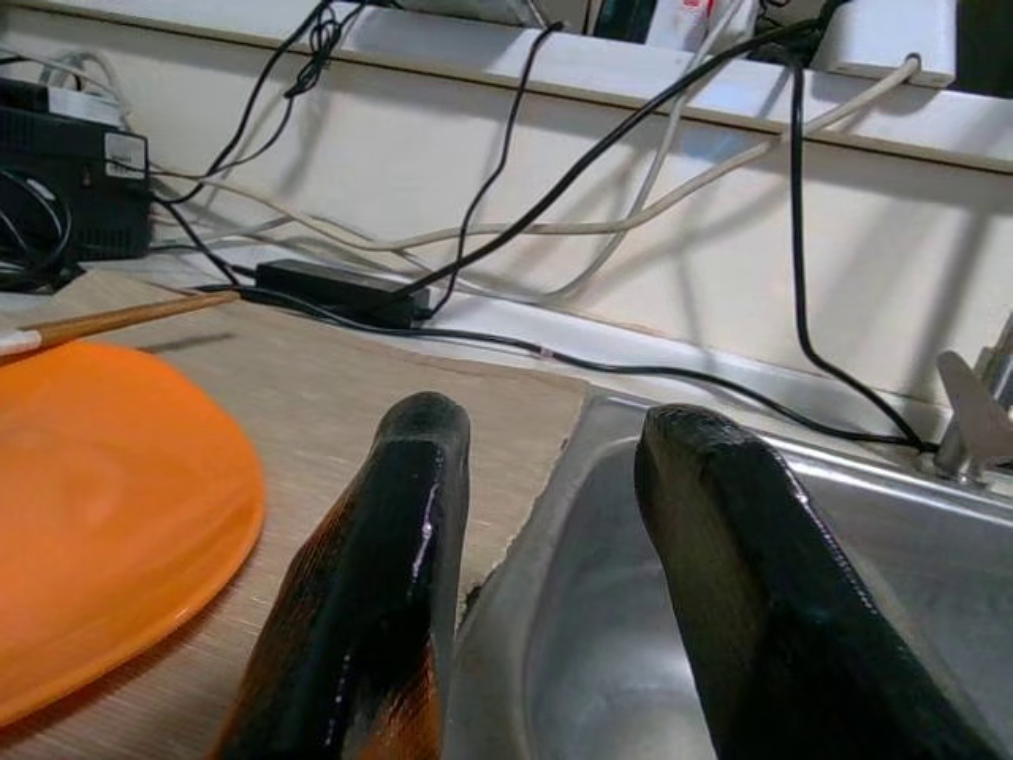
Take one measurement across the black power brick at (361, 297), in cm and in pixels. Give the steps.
Real span ≈ 14.4 cm
Edges: (255, 274), (424, 312)
Span in the image = √((424 − 255)² + (312 − 274)²) = 173 px
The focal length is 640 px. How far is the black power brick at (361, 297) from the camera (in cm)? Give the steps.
Distance = focal length × real span ÷ span in the image = 640 × 14.4 ÷ 173 = 53.3 cm
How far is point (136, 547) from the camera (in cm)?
17.2
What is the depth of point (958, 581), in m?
0.393
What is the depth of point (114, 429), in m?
0.237
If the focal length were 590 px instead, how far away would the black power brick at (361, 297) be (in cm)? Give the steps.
Distance = focal length × real span ÷ span in the image = 590 × 14.4 ÷ 173 = 49.1 cm
